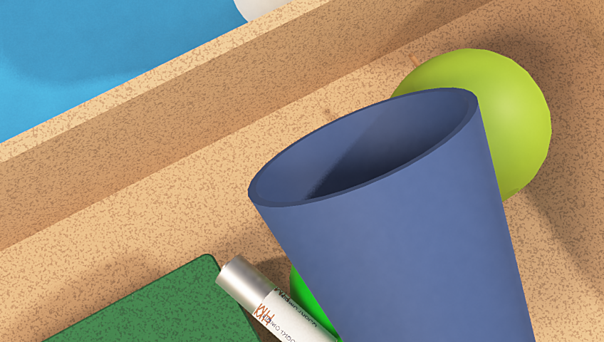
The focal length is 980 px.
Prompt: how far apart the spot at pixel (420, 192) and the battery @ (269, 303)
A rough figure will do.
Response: 10 cm.

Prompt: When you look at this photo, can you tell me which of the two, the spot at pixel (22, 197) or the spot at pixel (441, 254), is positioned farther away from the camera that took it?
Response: The spot at pixel (22, 197).

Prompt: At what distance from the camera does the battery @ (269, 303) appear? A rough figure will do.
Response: 37 cm.

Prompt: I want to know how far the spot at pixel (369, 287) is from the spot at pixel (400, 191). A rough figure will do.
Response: 3 cm.

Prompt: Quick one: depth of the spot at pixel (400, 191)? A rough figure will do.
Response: 28 cm.

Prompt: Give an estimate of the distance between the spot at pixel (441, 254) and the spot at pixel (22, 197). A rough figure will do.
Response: 19 cm.

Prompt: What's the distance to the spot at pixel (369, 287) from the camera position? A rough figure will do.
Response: 30 cm.

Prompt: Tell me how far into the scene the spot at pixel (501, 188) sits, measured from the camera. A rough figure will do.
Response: 39 cm.

